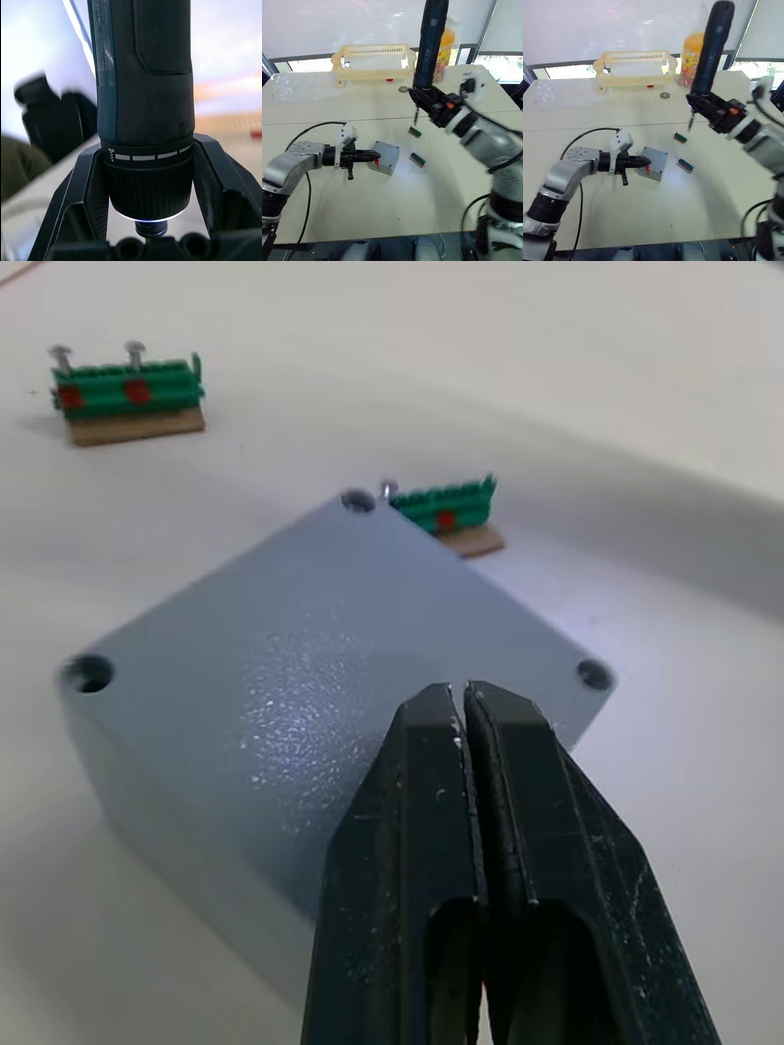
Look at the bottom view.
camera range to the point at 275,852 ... 92 mm
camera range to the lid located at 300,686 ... 109 mm
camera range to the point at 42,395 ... 227 mm
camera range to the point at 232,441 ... 235 mm
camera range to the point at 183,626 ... 111 mm
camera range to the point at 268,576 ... 122 mm
